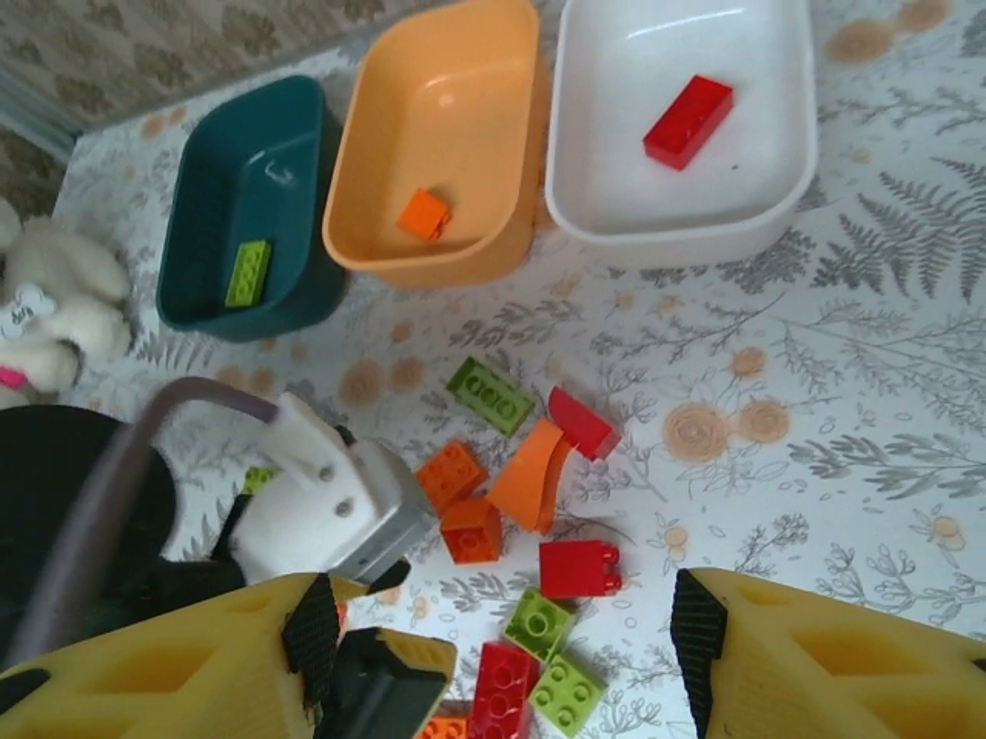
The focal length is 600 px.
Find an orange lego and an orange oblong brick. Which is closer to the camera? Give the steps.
Orange lego: pixel (425, 216), depth: about 48.8 cm
Orange oblong brick: pixel (470, 527), depth: about 39.0 cm
Comparison: 39.0 < 48.8
Closer: orange oblong brick
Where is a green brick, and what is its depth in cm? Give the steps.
Pixel: (478, 385)
Edges: (477, 413), (504, 376)
Size in the image = sqrt((504 - 477)^2 + (413 - 376)^2) = 46 px
Real size: about 3.3 cm
Distance = focal length * real size / size in the image = 600 * 3.3 / 46 = 43.0 cm
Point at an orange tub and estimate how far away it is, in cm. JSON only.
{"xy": [447, 122], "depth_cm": 54.0}
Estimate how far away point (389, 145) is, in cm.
53.8
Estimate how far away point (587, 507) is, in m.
0.389
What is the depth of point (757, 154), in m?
0.420
